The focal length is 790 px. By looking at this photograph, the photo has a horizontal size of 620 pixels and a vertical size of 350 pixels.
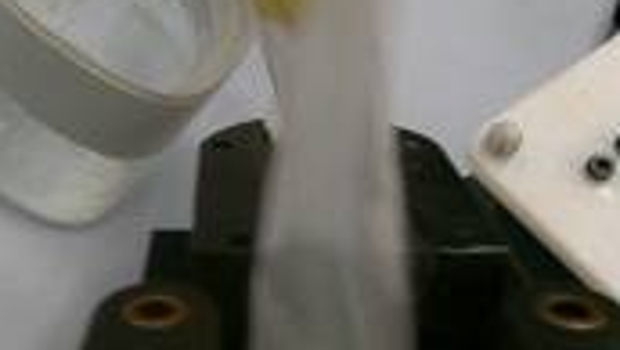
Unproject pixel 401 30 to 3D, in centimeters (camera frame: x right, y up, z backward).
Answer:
(4.6, 7.5, -41.4)

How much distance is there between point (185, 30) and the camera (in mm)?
248

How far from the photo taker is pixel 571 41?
48.6cm

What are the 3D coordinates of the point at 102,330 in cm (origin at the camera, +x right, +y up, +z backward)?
(-1.9, -1.4, -7.0)

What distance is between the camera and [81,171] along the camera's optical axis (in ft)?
0.776

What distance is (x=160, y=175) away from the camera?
0.309 m

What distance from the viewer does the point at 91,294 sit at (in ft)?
0.905

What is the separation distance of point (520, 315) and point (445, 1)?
0.383m

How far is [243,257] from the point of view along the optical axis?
85 millimetres

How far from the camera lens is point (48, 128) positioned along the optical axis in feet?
0.716

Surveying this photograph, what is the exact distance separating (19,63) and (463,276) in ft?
0.510

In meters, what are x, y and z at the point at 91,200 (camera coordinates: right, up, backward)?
(-0.074, -0.009, -0.260)

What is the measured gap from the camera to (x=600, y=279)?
0.402ft

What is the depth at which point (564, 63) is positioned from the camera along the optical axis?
1.558 ft
